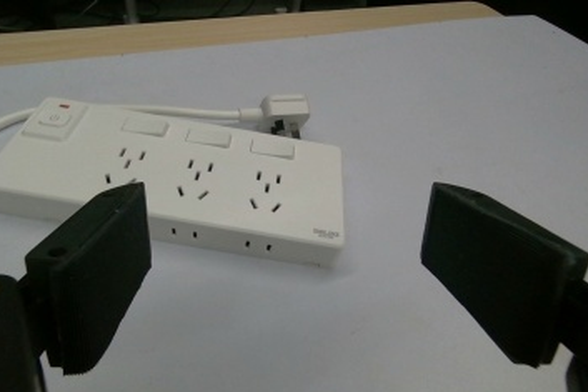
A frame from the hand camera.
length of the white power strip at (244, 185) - 21.3 cm
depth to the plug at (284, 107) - 26.7 cm
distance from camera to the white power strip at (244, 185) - 22.5 cm
